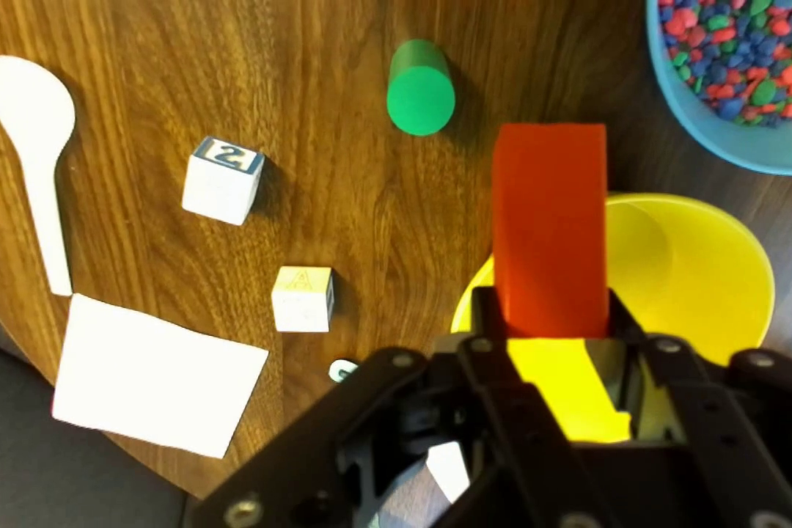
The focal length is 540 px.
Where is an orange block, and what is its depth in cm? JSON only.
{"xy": [548, 158], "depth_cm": 15.1}
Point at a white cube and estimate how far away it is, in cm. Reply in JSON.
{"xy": [223, 173], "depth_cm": 26.7}
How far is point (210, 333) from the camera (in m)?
0.36
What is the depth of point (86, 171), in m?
0.29
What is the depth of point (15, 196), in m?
0.30
